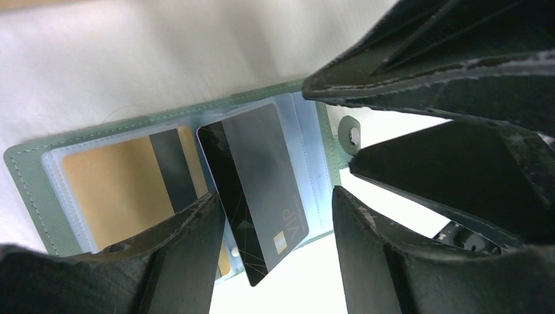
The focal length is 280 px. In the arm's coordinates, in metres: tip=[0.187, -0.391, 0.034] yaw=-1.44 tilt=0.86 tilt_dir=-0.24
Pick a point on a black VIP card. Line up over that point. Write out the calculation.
Black VIP card: pixel (258, 177)
Spot straight below the gripper: (275, 191)
Error right in the picture ≈ -0.010 m
Error up in the picture ≈ 0.008 m
Picture right, in the arm's axes = (cos(yaw), sin(yaw)) = (cos(-1.44), sin(-1.44)) = (0.130, -0.991)
Picture up, in the arm's axes = (-sin(yaw), cos(yaw)) = (0.991, 0.130)
Move = error right × picture right + error up × picture up = -0.010 × (0.130, -0.991) + 0.008 × (0.991, 0.130) = (0.007, 0.011) m
New position = tip + move = (0.187, -0.391) + (0.007, 0.011) = (0.194, -0.380) m
Length of the move = √(0.007² + 0.011²) = 0.013 m
Lined up before the move (within 0.02 m)? 0.013 < 0.02, so yes
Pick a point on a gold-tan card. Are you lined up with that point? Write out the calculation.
Gold-tan card: pixel (118, 190)
Spot straight below the gripper: (275, 191)
Error right in the picture ≈ -0.077 m
Error up in the picture ≈ 0.003 m
Picture right, in the arm's axes = (cos(yaw), sin(yaw)) = (cos(-1.44), sin(-1.44)) = (0.130, -0.991)
Picture up, in the arm's axes = (-sin(yaw), cos(yaw)) = (0.991, 0.130)
Move = error right × picture right + error up × picture up = -0.077 × (0.130, -0.991) + 0.003 × (0.991, 0.130) = (-0.007, 0.077) m
New position = tip + move = (0.187, -0.391) + (-0.007, 0.077) = (0.180, -0.314) m
Length of the move = √((-0.007)² + 0.077²) = 0.077 m
Lined up (within 0.02 m)? 0.077 ≥ 0.02, so no
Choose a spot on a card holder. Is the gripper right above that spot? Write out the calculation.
Card holder: pixel (29, 164)
Spot straight below the gripper: (275, 191)
Error right in the picture ≈ -0.112 m
Error up in the picture ≈ 0.018 m
Picture right, in the arm's axes = (cos(yaw), sin(yaw)) = (cos(-1.44), sin(-1.44)) = (0.130, -0.991)
Picture up, in the arm's axes = (-sin(yaw), cos(yaw)) = (0.991, 0.130)
Move = error right × picture right + error up × picture up = -0.112 × (0.130, -0.991) + 0.018 × (0.991, 0.130) = (0.003, 0.113) m
New position = tip + move = (0.187, -0.391) + (0.003, 0.113) = (0.190, -0.278) m
Length of the move = √(0.003² + 0.113²) = 0.113 m
Lined up (within 0.02 m)? 0.113 ≥ 0.02, so no
